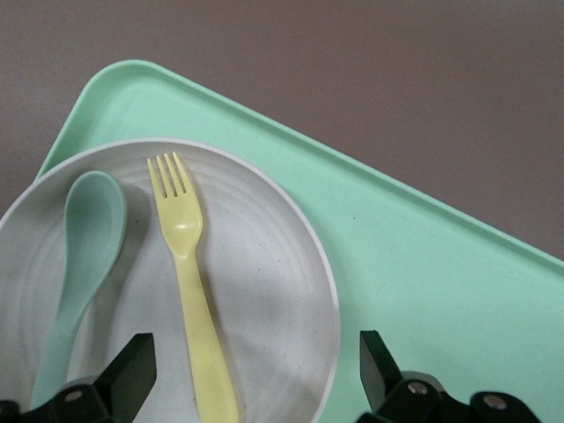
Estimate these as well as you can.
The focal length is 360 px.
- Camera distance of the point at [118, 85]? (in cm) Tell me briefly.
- It's roughly 21.8 centimeters from the lens.
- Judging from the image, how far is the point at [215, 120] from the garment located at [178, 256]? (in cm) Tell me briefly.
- I can't tell, because I don't see any garment.
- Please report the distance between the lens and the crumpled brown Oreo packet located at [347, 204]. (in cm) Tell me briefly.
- I can't spot any crumpled brown Oreo packet.
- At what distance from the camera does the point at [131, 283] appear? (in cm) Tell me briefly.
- Maybe 20.4 centimeters.
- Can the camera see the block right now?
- no
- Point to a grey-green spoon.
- [82, 264]
